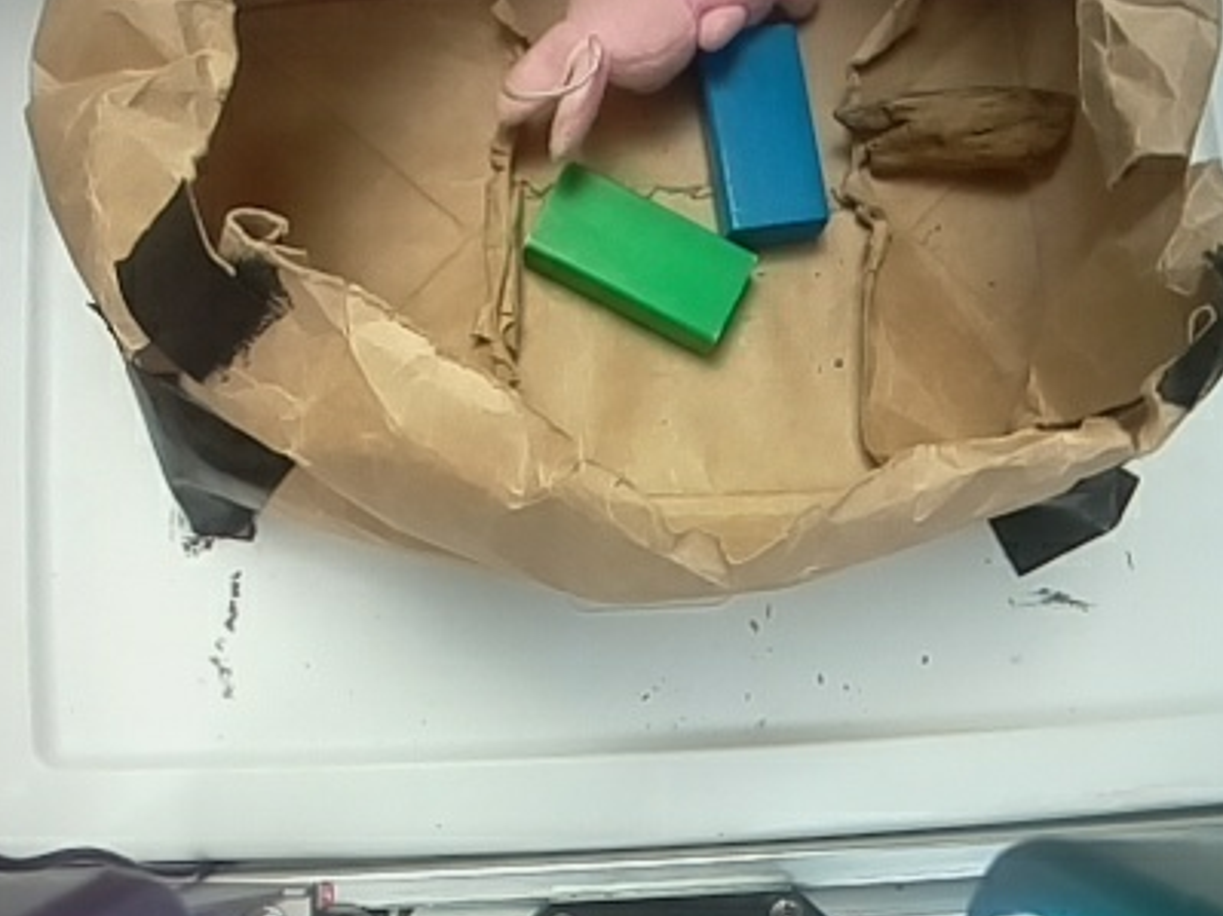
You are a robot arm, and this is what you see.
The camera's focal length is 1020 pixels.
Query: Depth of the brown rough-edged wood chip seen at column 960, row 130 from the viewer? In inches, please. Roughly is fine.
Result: roughly 11 inches
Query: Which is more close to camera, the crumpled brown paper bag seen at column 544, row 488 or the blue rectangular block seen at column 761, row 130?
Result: the crumpled brown paper bag
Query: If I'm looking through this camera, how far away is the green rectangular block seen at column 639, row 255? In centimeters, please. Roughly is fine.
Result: roughly 28 centimeters
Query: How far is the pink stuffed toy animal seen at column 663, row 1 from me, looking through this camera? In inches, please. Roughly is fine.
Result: roughly 10 inches
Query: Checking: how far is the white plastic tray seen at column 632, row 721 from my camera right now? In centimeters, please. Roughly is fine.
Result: roughly 29 centimeters
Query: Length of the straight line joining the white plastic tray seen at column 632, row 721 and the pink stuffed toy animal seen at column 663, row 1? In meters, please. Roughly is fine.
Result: roughly 0.20 meters
